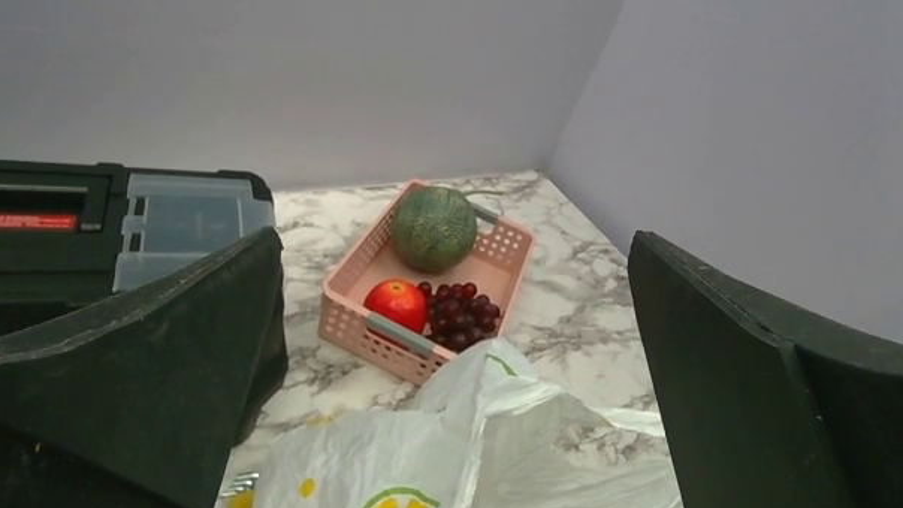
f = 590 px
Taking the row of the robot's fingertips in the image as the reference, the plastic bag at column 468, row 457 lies below it.
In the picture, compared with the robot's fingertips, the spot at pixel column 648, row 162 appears higher.
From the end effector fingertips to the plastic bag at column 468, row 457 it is 25.6 cm.
